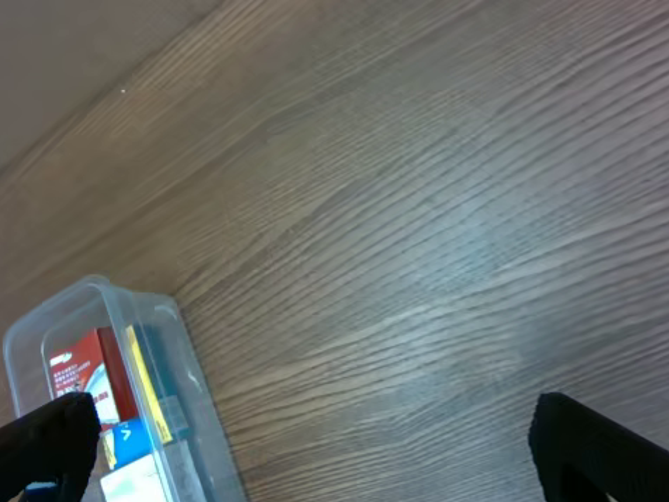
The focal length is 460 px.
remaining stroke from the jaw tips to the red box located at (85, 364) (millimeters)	259
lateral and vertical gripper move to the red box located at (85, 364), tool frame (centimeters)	20.4 left / 19.4 down
